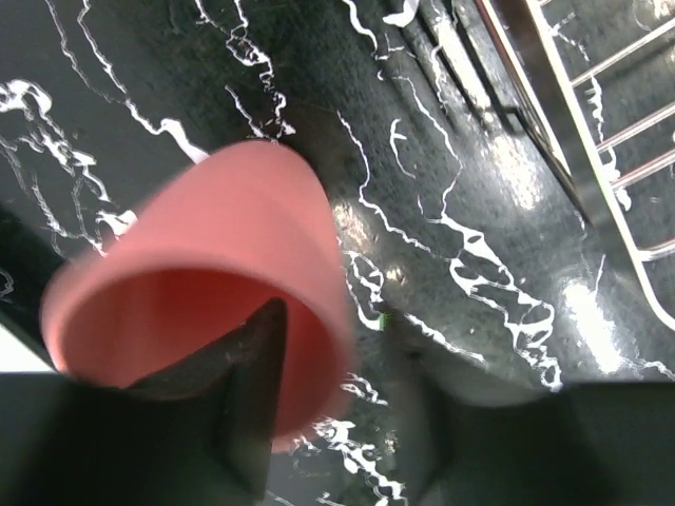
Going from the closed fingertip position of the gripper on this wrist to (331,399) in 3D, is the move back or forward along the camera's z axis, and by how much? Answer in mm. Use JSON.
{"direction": "back", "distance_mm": 40}

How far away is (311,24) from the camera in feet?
0.536

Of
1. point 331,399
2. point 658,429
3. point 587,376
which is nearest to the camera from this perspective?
point 658,429

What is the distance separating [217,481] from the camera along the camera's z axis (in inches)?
2.59

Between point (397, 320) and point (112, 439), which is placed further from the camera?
point (397, 320)

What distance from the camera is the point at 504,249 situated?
0.208 meters

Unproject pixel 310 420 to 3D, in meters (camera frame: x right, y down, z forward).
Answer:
(-0.008, 0.044, 0.111)

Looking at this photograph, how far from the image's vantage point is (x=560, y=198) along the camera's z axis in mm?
195

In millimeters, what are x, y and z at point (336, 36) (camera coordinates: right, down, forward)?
(-1, -89, 165)

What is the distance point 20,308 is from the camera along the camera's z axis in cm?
23.0

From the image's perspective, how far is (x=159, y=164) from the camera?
0.192 meters

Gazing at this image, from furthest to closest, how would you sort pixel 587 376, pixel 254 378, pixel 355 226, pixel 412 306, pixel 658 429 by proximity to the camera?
pixel 587 376 > pixel 412 306 > pixel 355 226 > pixel 254 378 > pixel 658 429

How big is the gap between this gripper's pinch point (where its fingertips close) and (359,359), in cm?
10.5

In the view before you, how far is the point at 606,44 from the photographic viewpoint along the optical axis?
164mm

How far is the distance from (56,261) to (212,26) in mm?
148

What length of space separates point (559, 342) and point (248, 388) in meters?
0.213

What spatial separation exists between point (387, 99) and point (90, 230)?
161 millimetres

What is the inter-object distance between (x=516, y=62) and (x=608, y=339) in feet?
0.540

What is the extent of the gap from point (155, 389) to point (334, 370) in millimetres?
53

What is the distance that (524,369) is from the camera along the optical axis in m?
0.245

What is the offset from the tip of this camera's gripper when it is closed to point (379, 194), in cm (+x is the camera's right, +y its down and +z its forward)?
(2.1, -4.9, 4.7)

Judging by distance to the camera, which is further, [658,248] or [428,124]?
[658,248]

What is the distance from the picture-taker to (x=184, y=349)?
13.2cm

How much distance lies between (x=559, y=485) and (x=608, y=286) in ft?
0.709

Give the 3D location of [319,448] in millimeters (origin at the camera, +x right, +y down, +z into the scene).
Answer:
(-14, 132, 282)

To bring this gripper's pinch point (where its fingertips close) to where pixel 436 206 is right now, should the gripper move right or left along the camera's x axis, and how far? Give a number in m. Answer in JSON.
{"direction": "right", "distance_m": 0.049}

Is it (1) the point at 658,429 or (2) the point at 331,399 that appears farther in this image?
(2) the point at 331,399
